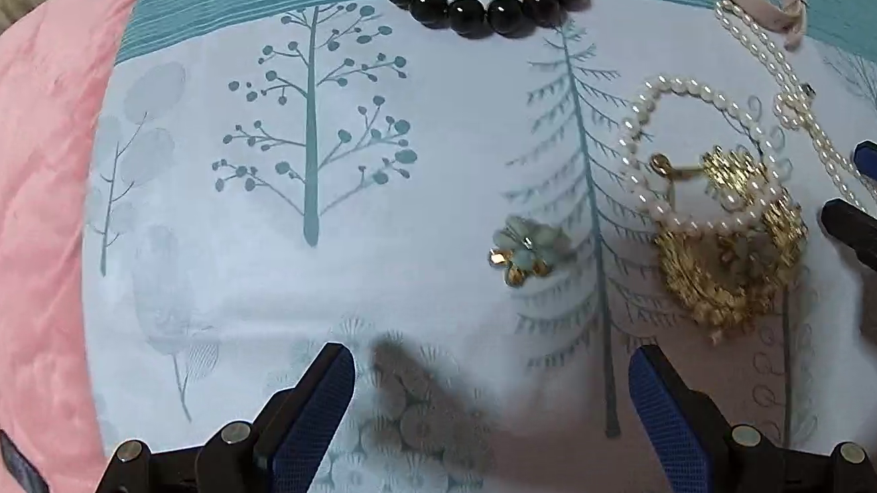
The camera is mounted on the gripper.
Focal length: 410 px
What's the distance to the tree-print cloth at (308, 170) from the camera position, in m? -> 0.139 m
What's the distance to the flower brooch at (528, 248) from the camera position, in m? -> 0.139 m
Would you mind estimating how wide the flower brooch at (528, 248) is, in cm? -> 2.3 cm
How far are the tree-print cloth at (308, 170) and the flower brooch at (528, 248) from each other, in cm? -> 8.4 cm
